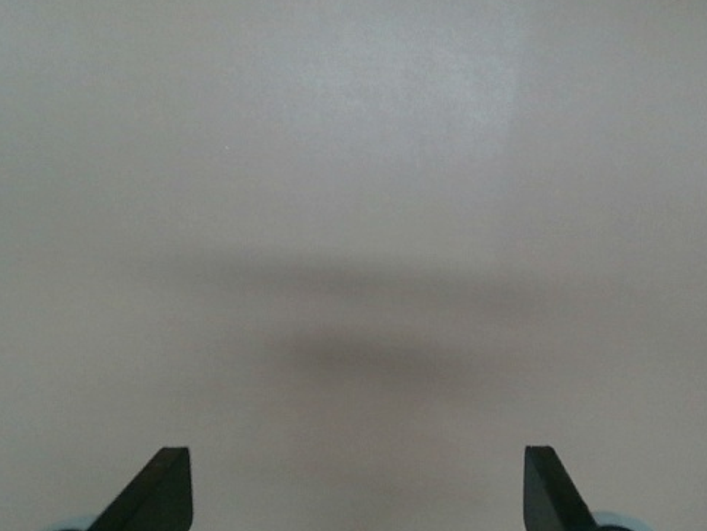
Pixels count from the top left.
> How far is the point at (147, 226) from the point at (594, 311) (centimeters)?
approximately 43 cm
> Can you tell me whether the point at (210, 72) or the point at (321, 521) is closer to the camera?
the point at (210, 72)
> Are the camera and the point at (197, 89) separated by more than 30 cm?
yes
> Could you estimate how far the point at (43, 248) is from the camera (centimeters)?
approximately 56 cm
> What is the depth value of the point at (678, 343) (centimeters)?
approximately 53 cm
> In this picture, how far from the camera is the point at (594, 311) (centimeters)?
approximately 53 cm
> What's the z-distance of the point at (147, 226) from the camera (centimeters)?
approximately 55 cm
